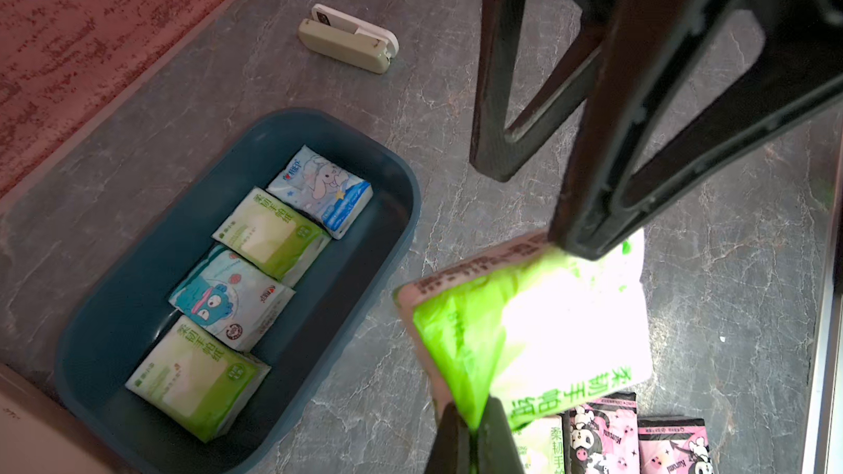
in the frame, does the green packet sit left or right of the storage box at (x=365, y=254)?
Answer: Right.
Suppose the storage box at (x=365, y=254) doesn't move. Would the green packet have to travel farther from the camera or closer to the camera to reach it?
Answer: Farther.
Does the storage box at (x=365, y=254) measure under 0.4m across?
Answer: Yes.
